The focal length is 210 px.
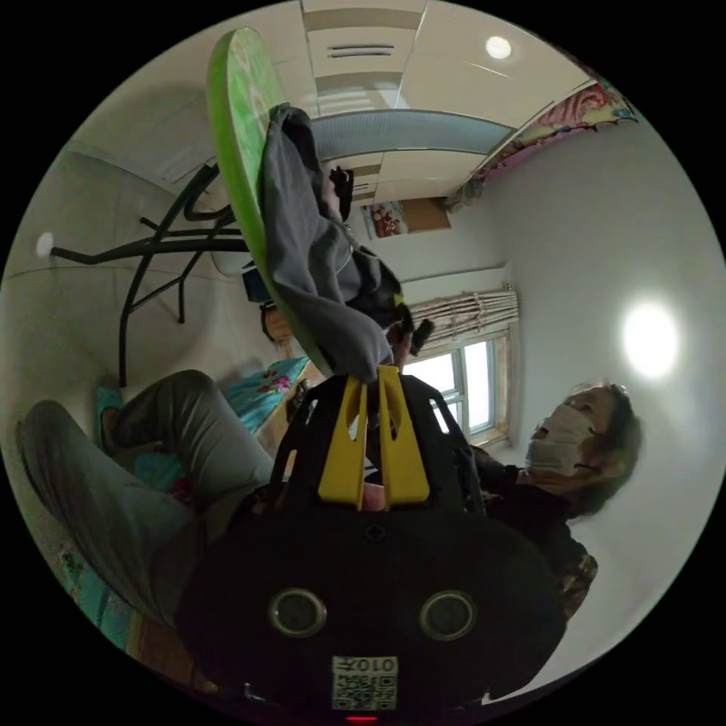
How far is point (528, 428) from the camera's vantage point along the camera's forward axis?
292.6cm

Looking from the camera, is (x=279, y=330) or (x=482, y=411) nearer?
(x=279, y=330)

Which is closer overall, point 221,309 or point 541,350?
point 221,309

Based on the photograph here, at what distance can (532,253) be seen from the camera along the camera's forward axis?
2.006 meters

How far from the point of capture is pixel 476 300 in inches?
98.78

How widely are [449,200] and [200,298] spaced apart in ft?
10.042

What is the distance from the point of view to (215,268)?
1.384m

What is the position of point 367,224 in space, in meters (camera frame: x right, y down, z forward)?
(0.036, -1.964, 2.475)

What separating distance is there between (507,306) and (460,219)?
1443 mm

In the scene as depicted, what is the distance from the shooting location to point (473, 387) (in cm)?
351.1

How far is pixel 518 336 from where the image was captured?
277.2cm

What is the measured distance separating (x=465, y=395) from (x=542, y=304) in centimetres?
191.1

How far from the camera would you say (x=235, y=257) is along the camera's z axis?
4.676ft

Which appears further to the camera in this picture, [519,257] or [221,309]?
[519,257]

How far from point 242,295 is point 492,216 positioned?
11.926 feet

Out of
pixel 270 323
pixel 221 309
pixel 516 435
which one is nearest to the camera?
pixel 221 309

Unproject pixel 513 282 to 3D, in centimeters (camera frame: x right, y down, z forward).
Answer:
(224.0, -133.2, 258.1)

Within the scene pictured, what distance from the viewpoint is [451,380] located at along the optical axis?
3517 millimetres

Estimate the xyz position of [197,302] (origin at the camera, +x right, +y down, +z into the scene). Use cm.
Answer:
(-116.5, -47.8, 116.0)

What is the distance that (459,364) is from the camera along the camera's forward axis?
329.6 cm

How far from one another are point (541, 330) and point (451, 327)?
52.35 inches

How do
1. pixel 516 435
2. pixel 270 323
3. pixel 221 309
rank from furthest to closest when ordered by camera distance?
pixel 516 435 → pixel 270 323 → pixel 221 309

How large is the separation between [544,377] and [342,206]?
329.6 centimetres
